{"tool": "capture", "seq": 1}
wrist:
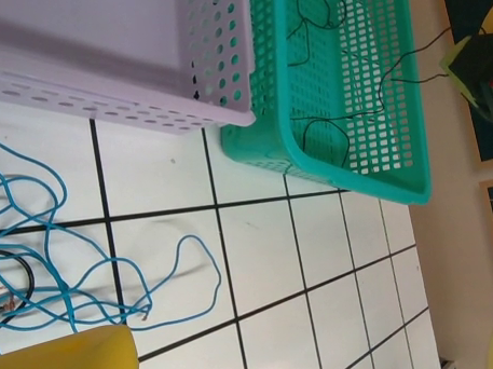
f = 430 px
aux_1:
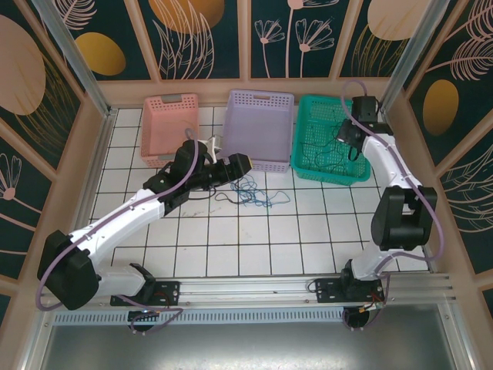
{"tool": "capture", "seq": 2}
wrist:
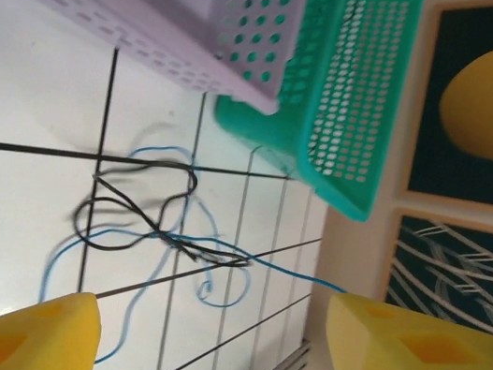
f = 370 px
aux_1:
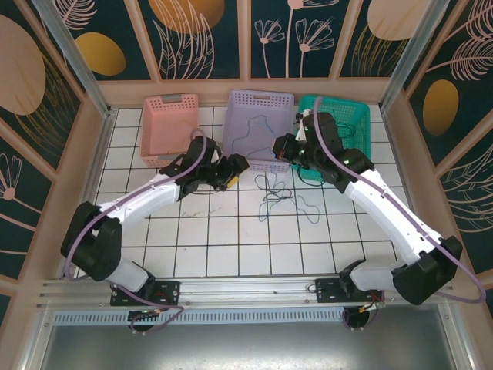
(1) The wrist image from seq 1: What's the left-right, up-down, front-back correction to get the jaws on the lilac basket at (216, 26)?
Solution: I can touch the lilac basket at (216, 26) with my fingertips by moving 7.6 centimetres to the left, 3.8 centimetres up and 29.9 centimetres forward.
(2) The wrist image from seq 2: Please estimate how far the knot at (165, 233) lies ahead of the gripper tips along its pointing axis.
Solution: The forward distance from the fingertips along the approach axis to the knot at (165, 233) is 18.9 centimetres.
